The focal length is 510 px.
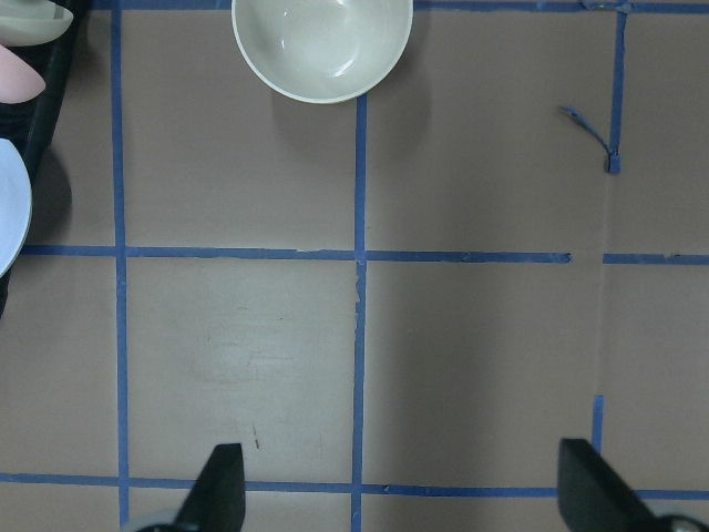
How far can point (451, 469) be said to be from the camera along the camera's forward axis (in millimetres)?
523

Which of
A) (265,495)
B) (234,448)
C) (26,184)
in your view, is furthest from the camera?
(265,495)

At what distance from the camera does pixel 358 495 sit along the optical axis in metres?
0.53

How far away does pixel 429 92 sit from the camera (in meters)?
0.49

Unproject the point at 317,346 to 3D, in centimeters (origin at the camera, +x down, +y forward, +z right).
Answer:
(8.2, 51.6, -4.2)

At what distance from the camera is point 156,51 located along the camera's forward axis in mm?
497

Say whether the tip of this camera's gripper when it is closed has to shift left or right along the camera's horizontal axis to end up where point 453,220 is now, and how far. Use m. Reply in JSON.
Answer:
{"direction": "right", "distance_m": 0.081}

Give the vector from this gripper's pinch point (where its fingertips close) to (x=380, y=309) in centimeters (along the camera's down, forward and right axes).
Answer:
(-1.4, 35.1, 0.9)

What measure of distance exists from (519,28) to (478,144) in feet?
0.38

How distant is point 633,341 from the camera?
20.00 inches

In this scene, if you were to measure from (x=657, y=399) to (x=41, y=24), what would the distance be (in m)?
0.68

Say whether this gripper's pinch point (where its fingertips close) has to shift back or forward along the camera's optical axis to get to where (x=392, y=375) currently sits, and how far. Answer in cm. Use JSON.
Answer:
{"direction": "forward", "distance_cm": 35.6}

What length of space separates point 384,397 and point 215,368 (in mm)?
174

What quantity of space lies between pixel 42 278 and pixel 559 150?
1.738 ft

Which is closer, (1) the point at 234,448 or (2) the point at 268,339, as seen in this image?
(1) the point at 234,448

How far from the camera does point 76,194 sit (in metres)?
0.51

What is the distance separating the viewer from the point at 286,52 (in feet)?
1.62

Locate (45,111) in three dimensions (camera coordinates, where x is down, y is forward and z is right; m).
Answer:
(-0.150, 0.496, -0.305)

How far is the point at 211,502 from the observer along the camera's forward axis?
11.6 cm

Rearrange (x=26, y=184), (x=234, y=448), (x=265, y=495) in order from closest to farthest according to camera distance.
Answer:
(x=234, y=448) < (x=26, y=184) < (x=265, y=495)

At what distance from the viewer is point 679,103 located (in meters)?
0.49

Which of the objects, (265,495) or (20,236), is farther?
(265,495)

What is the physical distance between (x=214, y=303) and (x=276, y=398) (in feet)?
0.38

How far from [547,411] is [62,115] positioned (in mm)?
566

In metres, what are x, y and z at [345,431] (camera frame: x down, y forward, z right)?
(0.170, 0.523, -0.015)

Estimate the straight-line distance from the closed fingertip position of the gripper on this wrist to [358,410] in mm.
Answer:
371

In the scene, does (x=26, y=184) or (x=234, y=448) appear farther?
(x=26, y=184)
